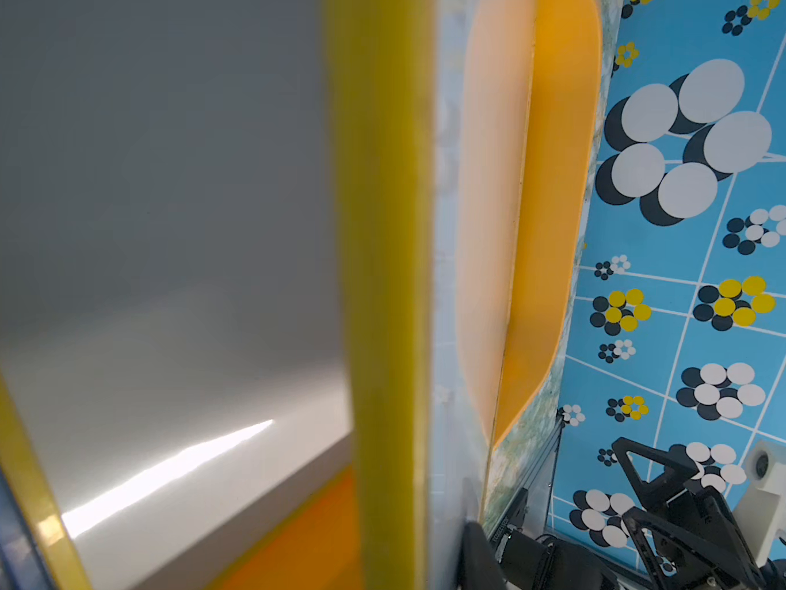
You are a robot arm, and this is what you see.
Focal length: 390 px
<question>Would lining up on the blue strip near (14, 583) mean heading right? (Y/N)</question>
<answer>N</answer>
